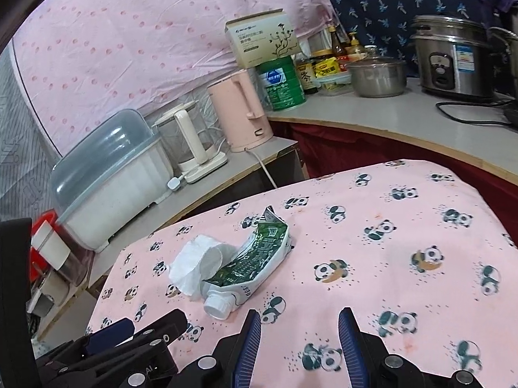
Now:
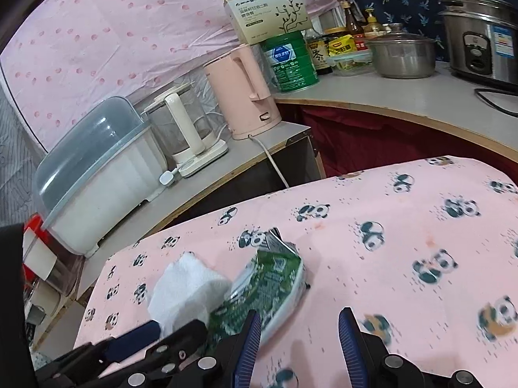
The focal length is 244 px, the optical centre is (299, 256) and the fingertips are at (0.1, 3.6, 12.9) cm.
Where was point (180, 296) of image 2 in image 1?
[197, 262]
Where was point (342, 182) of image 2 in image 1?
[318, 181]
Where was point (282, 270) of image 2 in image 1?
[275, 235]
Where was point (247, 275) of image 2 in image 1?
[250, 243]
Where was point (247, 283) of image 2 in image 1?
[250, 247]
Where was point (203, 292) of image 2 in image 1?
[217, 256]
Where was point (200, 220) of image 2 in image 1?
[209, 213]
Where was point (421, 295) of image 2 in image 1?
[369, 246]
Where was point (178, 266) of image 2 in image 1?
[195, 243]
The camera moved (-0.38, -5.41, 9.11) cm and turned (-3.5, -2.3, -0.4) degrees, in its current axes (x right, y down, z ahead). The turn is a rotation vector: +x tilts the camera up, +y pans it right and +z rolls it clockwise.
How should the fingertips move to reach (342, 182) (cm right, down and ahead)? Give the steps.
Match in image 1: (318, 181)
Lens distortion: small
Without the rotation = (318, 181) rotated by (3.5, 2.3, 0.4) degrees = (329, 164)
Parallax in y = 164 - 182 = -18 px
Pixels from centre = 164 - 256 = -92 px
Depth = (focal length * move down - pixels from centre * move ahead) / parallax = (244 * (-5.41) - (-92) * 9.11) / (-18) = (-1320.04 - (-838.12)) / (-18) = -481.92 / (-18) = 26.8 cm
Right of the camera: about 4.9 cm
Down from the camera: about -8.6 cm
Offset = (right, down, depth) - fingertips = (4.9, -8.6, 26.8) - (0.1, 3.6, 12.9) = (4.8, -12.2, 13.9) cm
Would closing now pinch that exact spot? no
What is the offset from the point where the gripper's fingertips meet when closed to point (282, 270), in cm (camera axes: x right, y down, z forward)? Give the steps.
Match in image 1: (275, 235)
Lens distortion: small
Without the rotation = (275, 235) rotated by (3.5, 2.3, 0.4) degrees = (285, 220)
Parallax in y = 220 - 270 = -50 px
Pixels from centre = 220 - 256 = -36 px
Depth = (focal length * move down - pixels from centre * move ahead) / parallax = (244 * (-5.41) - (-36) * 9.11) / (-50) = (-1320.04 - (-327.96)) / (-50) = -992.08 / (-50) = 19.8 cm
Right of the camera = (x - centre x) * depth / focal length = (282 - 299) * 19.8 / 244 = -1.4 cm
Down from the camera = (y - centre y) * depth / focal length = (270 - 256) * 19.8 / 244 = 1.1 cm
Offset = (right, down, depth) - fingertips = (-1.4, 1.1, 19.8) - (0.1, 3.6, 12.9) = (-1.5, -2.5, 6.9) cm
Would closing now pinch that exact spot? no
